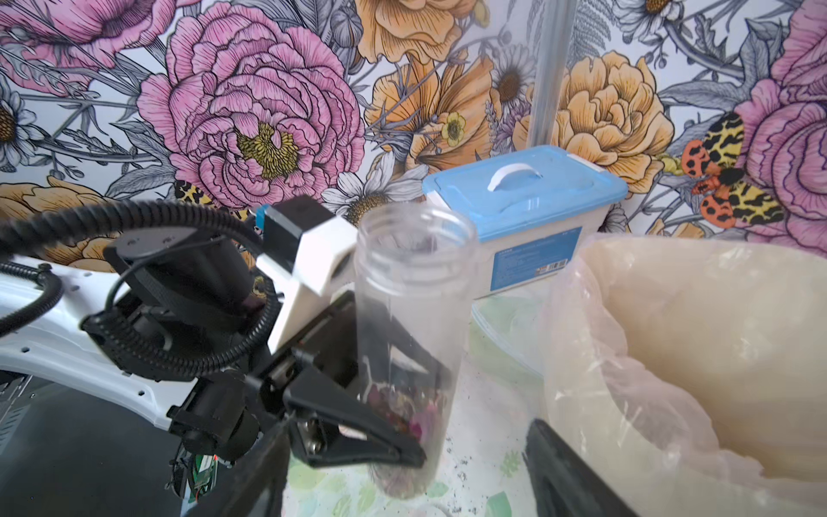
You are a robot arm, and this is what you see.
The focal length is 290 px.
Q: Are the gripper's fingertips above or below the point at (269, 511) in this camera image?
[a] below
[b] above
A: b
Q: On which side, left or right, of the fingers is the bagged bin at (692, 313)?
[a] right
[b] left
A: a
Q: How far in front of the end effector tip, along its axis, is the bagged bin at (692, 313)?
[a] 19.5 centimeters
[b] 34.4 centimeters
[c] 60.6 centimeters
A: a
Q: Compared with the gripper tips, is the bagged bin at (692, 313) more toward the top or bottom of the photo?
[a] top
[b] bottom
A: a
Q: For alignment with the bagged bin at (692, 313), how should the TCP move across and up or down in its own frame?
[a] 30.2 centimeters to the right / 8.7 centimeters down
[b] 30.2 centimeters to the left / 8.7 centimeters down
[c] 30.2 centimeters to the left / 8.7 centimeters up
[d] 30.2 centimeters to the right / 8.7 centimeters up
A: a
